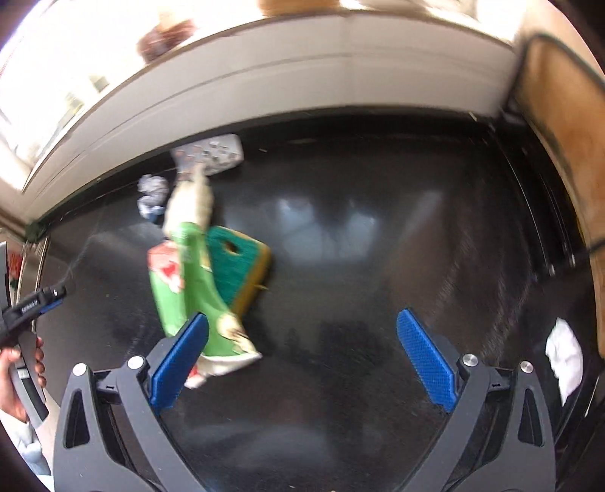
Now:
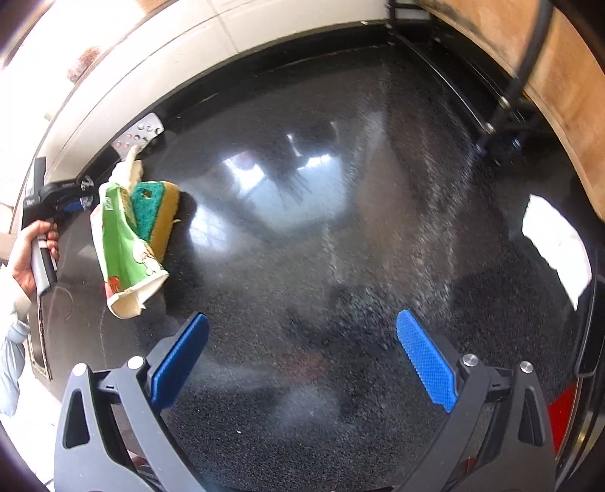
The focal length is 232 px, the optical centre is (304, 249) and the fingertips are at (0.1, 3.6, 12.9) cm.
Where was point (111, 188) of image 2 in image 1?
[189, 233]
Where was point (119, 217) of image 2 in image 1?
[200, 275]
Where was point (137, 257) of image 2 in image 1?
[222, 330]
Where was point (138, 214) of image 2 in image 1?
[215, 268]
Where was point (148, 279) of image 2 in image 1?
[234, 357]
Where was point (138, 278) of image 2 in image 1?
[218, 351]
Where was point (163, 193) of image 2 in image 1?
[255, 257]
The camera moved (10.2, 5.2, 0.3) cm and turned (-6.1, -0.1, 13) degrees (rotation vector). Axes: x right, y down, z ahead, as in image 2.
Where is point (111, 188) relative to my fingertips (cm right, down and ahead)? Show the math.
Match in image 1: (189, 233)
Lens distortion: too large to triangulate
Depth: about 17.4 cm
Right of the camera: about -20.3 cm
Down from the camera: about -6.4 cm
Offset = (right, down, depth) - fingertips = (-20.3, -6.4, 17.4) - (0.1, 3.6, 12.9) = (-20.4, -10.0, 4.5) cm
Is that point where the fingertips would close? no
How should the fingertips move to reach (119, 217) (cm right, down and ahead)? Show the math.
Match in image 1: (200, 275)
Lens distortion: too large to triangulate
Depth: about 17.4 cm
Right of the camera: about -18.3 cm
Down from the camera: about -3.1 cm
Offset = (right, down, depth) - fingertips = (-18.3, -3.1, 17.4) - (0.1, 3.6, 12.9) = (-18.4, -6.7, 4.5) cm
Is that point where the fingertips would close? no
